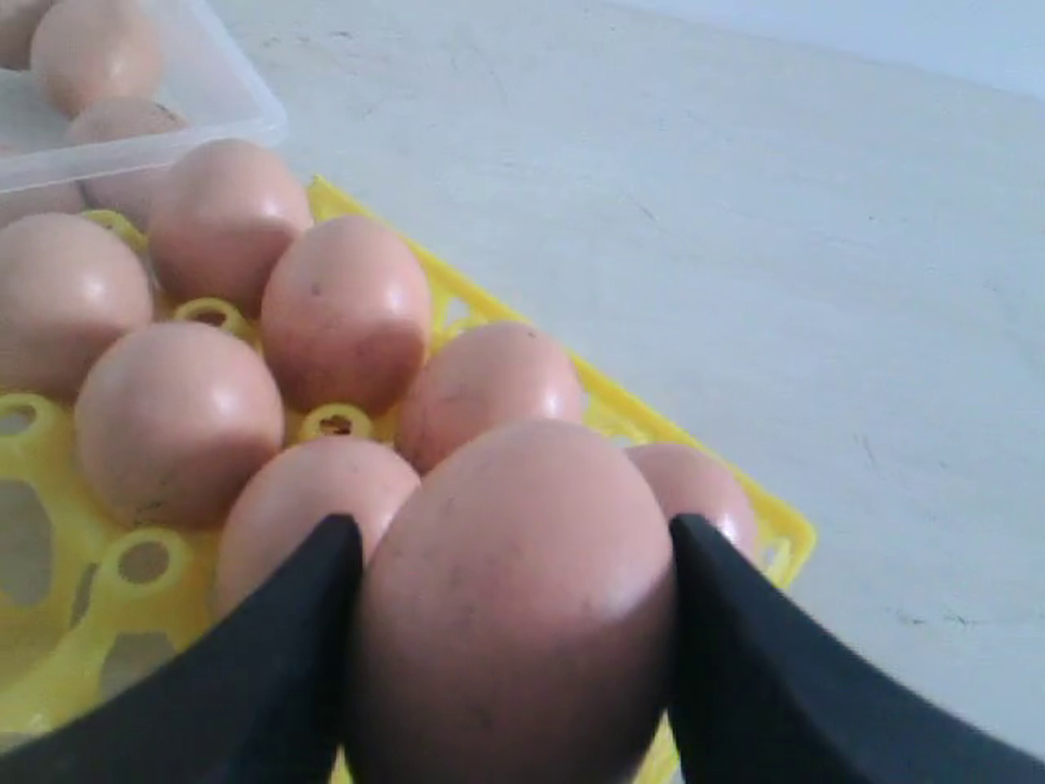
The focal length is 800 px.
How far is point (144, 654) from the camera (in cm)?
16.1
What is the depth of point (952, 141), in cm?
45.5
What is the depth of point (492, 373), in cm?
18.2
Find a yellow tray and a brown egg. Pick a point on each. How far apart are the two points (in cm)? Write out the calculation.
Yellow tray: pixel (121, 588), depth ~ 16.2 cm
Brown egg: pixel (180, 409), depth ~ 16.7 cm
Difference across the image ~ 3.7 cm
Depth difference = 16.7 - 16.2 = 0.5 cm
Total distance = sqrt(difference across the image**2 + depth difference**2) = sqrt(3.7**2 + 0.5**2) = 3.7 cm
